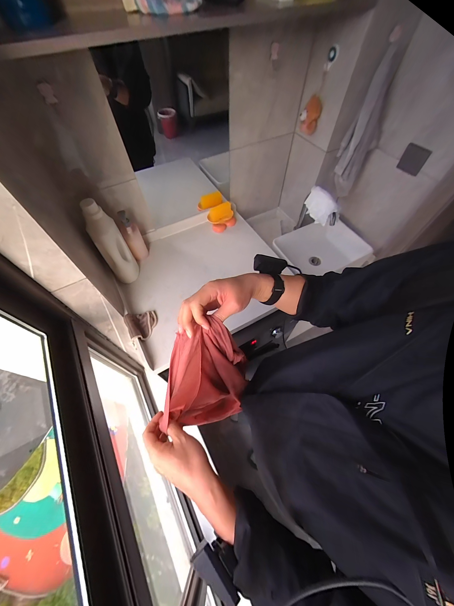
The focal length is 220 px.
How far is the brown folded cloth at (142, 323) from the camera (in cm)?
81.1
